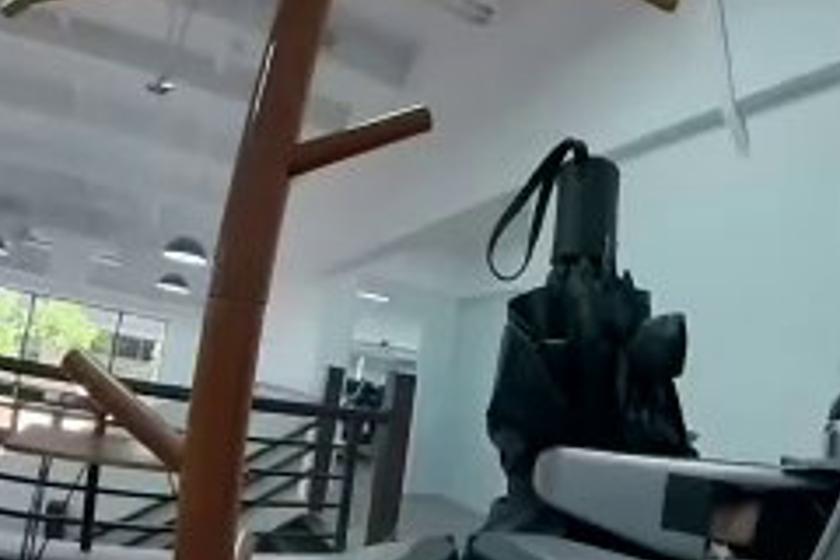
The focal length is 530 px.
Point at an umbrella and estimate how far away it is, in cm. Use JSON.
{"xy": [582, 337], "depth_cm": 21.2}
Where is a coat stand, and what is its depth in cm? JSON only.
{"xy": [260, 278], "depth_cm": 27.3}
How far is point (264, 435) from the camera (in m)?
3.47
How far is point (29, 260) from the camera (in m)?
4.24
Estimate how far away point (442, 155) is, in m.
3.15
